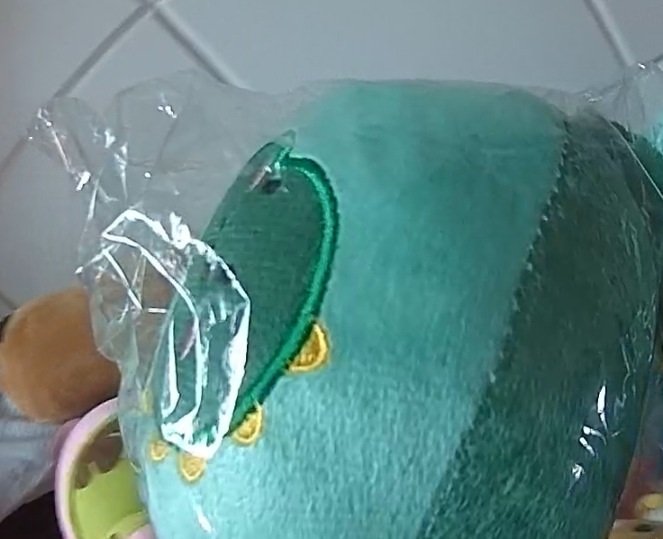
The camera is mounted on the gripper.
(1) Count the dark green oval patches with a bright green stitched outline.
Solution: There is one such oval patch.
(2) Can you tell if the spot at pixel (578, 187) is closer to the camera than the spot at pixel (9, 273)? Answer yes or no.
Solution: yes
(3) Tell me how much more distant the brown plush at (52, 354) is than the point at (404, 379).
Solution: 421 mm
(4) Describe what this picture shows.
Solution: A plush item in light and dark green with embroidered details sits in clear plastic wrapping in front of a white tiled wall, with a rounded brown object and a pink-rimmed, yellow-green object to its left.
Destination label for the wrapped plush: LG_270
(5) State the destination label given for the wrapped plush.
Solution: The destination label is LG_270.
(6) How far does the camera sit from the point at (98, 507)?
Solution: 319 mm
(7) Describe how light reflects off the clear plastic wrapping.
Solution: The clear plastic catches the light in bright white glints, strongest along its crinkled folds on the left.
